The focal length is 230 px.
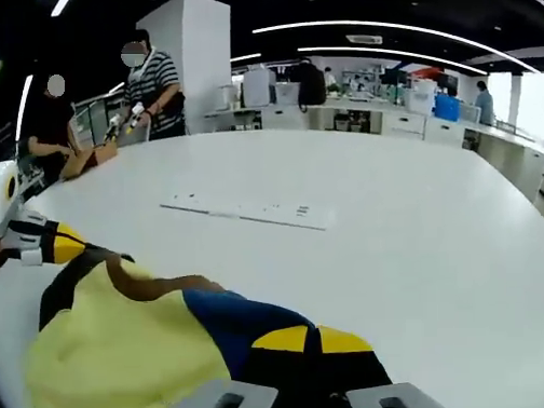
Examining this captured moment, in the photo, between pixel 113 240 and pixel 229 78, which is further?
pixel 229 78

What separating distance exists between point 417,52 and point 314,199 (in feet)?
20.416

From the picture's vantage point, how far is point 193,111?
246.5cm

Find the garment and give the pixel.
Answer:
[116,362]

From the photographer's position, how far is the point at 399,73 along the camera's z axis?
403.9cm

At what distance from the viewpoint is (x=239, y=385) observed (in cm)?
5.5

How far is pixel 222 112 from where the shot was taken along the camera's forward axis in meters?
2.406

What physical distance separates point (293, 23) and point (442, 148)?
207.16 inches

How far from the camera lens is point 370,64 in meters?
4.556

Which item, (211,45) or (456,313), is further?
(211,45)

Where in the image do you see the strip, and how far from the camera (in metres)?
(247, 211), 0.324 metres

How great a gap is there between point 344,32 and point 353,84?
146.4cm

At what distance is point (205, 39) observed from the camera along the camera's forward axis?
91.94 inches

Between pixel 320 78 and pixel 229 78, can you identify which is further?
pixel 229 78

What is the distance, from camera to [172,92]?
126.8 cm

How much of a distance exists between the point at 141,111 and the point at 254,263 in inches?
54.44

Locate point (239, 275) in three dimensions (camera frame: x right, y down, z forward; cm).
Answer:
(-3.4, 6.9, 21.5)

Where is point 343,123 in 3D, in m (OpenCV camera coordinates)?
(1.383, -1.632, 4.217)

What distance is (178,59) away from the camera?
216.4 centimetres
